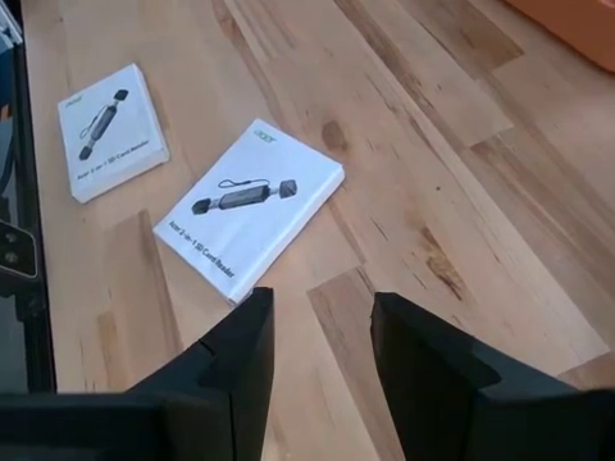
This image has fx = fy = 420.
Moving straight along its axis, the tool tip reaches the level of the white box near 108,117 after 28.0 centimeters.
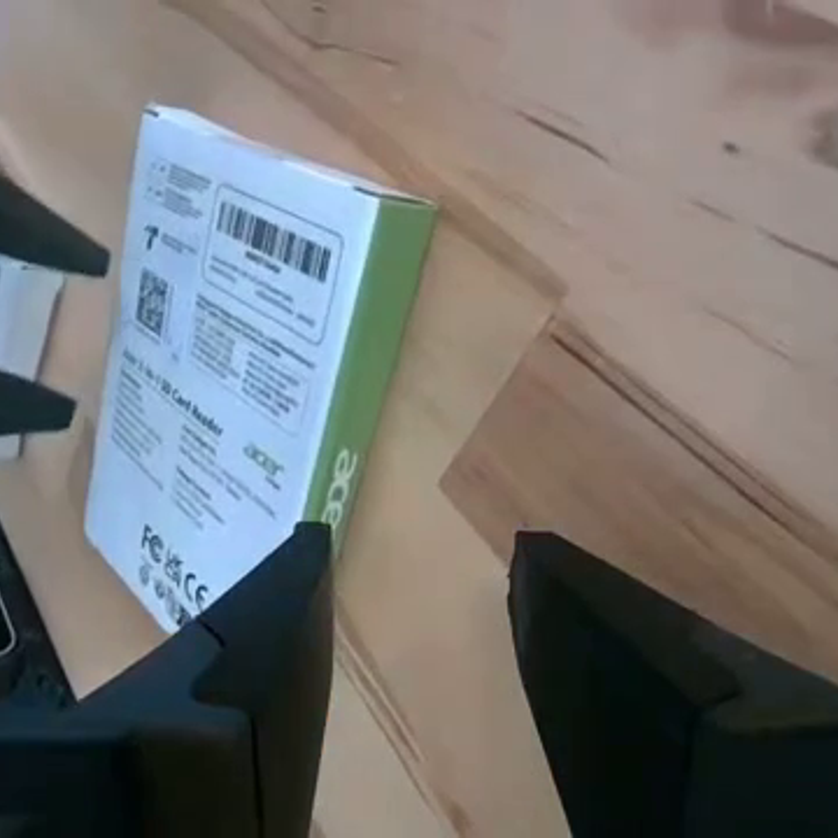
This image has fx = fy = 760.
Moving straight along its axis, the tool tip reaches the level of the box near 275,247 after 5.3 centimeters.
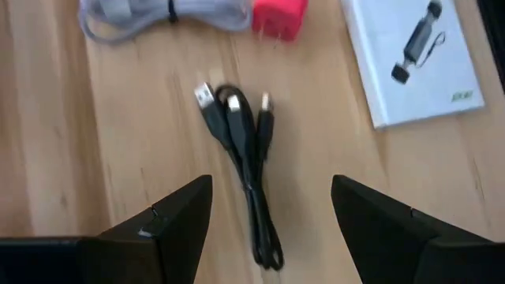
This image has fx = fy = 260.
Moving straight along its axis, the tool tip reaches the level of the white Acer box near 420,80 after 9.1 centimeters.
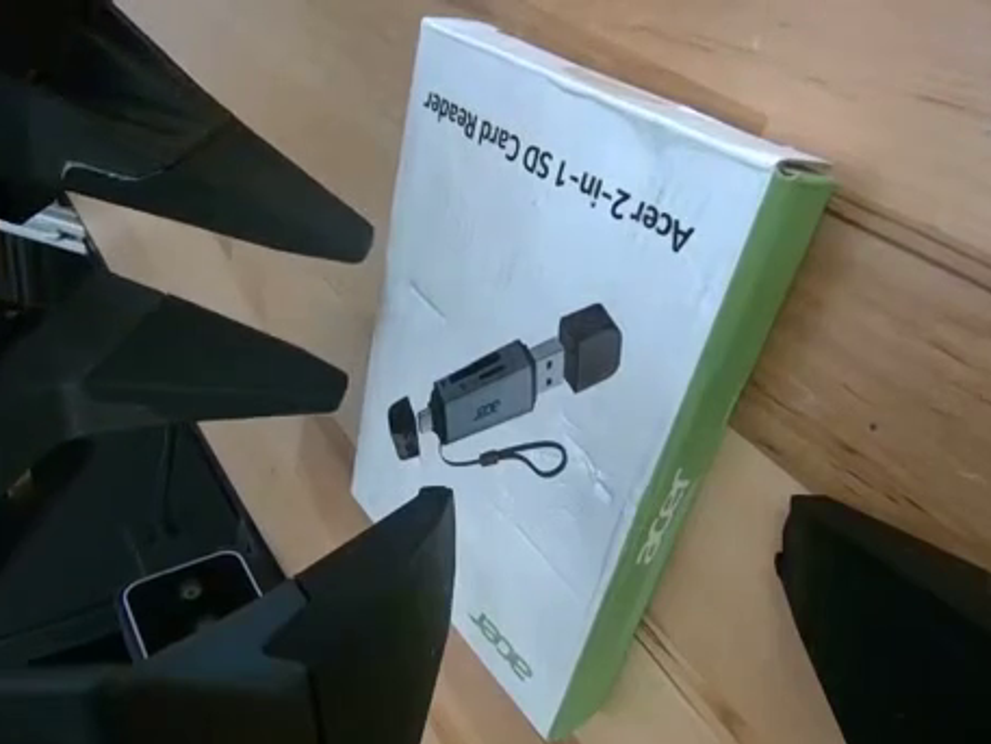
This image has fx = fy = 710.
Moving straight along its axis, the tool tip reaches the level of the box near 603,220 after 1.1 centimeters.
